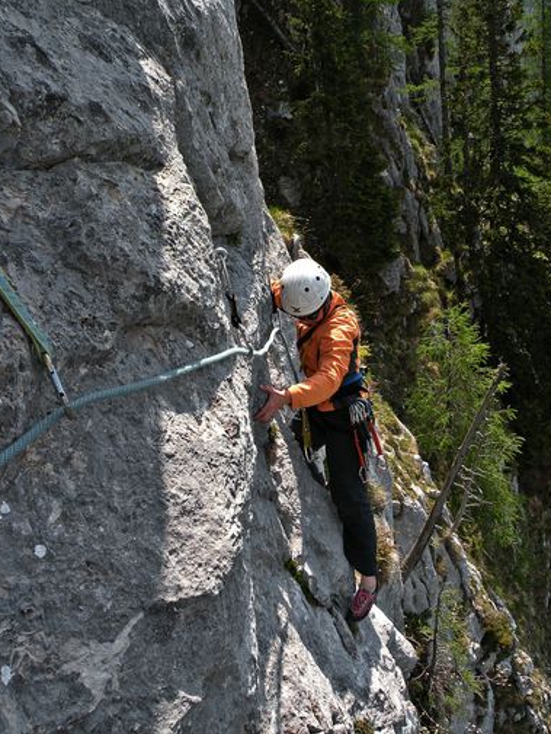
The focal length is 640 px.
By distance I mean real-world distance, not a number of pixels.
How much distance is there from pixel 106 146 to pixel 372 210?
1680 centimetres

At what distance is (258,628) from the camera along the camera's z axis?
4.79m

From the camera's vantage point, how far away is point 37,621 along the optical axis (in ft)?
10.1

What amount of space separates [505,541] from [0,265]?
60.3ft

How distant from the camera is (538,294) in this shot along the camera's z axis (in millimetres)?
25196

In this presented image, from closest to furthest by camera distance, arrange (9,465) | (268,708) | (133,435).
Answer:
(9,465), (133,435), (268,708)

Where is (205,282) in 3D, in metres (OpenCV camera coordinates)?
(-0.51, -0.61, 4.62)

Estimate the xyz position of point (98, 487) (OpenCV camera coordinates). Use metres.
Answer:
(-0.97, 0.66, 3.50)

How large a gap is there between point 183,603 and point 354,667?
10.7 feet

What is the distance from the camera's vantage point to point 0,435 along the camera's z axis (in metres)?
3.15

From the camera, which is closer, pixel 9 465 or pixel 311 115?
pixel 9 465

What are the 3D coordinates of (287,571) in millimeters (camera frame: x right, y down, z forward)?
(102, 1812, 5698)

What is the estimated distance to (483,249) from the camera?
1035 inches

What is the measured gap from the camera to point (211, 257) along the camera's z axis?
192 inches

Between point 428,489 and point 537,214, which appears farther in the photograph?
point 537,214

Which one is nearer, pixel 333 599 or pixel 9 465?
pixel 9 465

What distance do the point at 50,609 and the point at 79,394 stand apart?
1.13 metres

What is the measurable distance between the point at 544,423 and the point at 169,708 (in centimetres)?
2388

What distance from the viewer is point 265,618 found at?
16.3 feet

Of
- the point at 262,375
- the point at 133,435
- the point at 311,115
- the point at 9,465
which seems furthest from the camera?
the point at 311,115

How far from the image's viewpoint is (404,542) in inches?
436

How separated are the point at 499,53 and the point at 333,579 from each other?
25784mm

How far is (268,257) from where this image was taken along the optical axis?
7.13 metres
